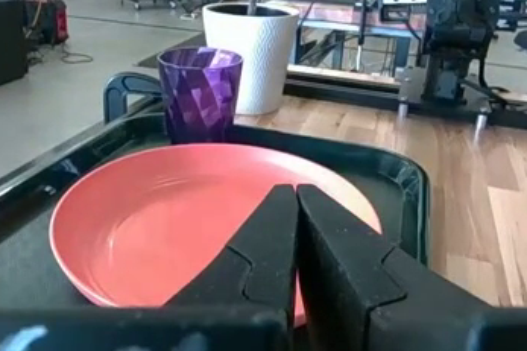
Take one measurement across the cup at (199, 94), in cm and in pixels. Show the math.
Actual span: about 7.8 cm
Endpoints: (164, 96), (237, 93)
Span in the image = sqrt((237 - 164)^2 + (96 - 93)^2) = 73 px
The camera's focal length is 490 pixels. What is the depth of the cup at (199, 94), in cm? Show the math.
Depth = focal length * actual span / span in the image = 490 * 7.8 / 73 = 52.4 cm
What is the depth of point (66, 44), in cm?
479.2
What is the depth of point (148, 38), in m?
5.061
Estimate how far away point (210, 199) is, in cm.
46.4
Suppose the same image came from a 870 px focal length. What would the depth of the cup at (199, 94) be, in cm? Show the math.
Depth = focal length * actual span / span in the image = 870 * 7.8 / 73 = 93.0 cm
